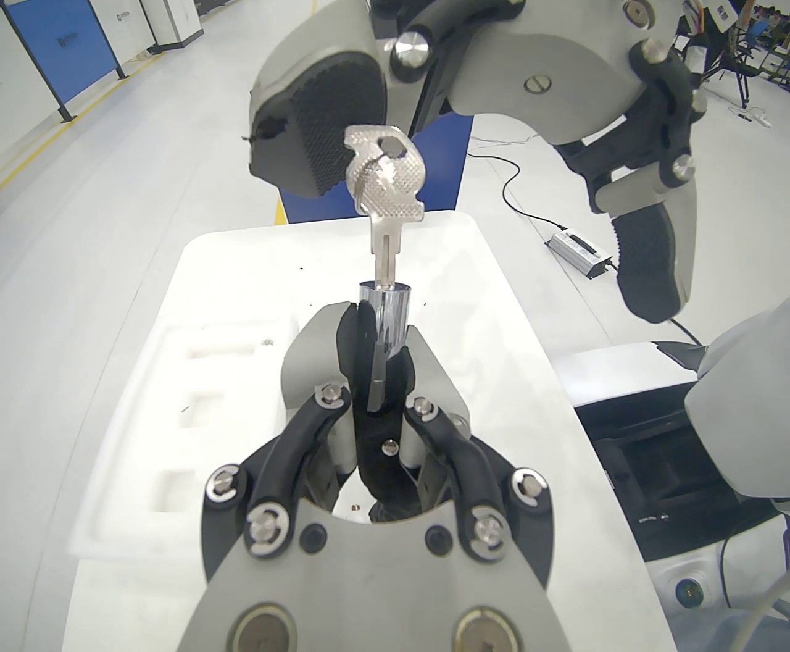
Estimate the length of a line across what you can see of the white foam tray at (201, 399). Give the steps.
Real size ≈ 28.4 cm
Opposite edges: (141, 558), (238, 323)
Apparent size = √((238 - 141)² + (558 - 323)²) = 254 px
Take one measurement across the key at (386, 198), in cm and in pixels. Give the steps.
Real size ≈ 5.1 cm
Opposite edges: (383, 125), (391, 289)
Apparent size = √((391 - 383)² + (289 - 125)²) = 164 px
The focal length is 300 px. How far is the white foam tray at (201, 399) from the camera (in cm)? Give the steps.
Depth = focal length · real size / apparent size = 300 · 28.4 / 254 = 33.5 cm
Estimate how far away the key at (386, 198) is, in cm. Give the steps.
Depth = focal length · real size / apparent size = 300 · 5.1 / 164 = 9.3 cm
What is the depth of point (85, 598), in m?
0.260
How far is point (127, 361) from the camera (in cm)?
112.6
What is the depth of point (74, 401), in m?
1.032
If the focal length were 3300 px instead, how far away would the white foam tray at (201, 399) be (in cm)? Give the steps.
Depth = focal length · real size / apparent size = 3300 · 28.4 / 254 = 369.0 cm
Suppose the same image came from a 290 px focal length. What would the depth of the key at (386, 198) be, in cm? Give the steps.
Depth = focal length · real size / apparent size = 290 · 5.1 / 164 = 9.0 cm
